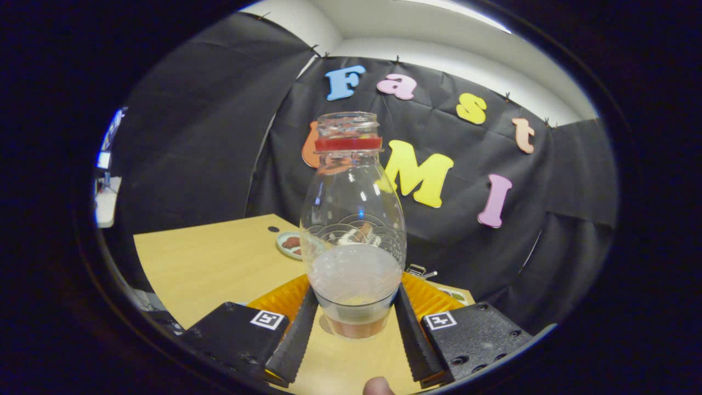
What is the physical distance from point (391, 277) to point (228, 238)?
0.667m

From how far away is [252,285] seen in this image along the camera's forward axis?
14.91 inches

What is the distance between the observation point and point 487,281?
69.1 cm

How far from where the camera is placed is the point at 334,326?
0.114 m

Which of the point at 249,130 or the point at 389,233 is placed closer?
the point at 389,233

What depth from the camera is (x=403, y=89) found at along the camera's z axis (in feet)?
2.745

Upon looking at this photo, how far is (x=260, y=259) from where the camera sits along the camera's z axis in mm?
503

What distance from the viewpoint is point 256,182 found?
1.023 meters

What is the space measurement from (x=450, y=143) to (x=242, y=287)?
1.072m

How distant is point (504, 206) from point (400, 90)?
932mm

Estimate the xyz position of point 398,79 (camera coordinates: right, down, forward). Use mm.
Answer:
(264, -904, 843)

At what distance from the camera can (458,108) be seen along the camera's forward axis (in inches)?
30.11

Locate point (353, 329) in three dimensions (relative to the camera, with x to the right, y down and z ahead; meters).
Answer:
(-0.002, 0.111, 0.107)

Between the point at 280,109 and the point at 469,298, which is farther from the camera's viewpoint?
the point at 280,109

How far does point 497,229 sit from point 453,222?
26.6cm

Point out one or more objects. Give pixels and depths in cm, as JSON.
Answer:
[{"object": "small dish", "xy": [289, 244], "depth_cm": 64.0}, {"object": "table", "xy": [214, 263], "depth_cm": 38.0}, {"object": "orange mat", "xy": [285, 299], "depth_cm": 9.3}, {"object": "bottle", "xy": [354, 230], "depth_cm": 8.4}]

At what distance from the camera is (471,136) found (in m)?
0.749

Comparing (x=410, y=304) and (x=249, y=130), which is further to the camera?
(x=249, y=130)
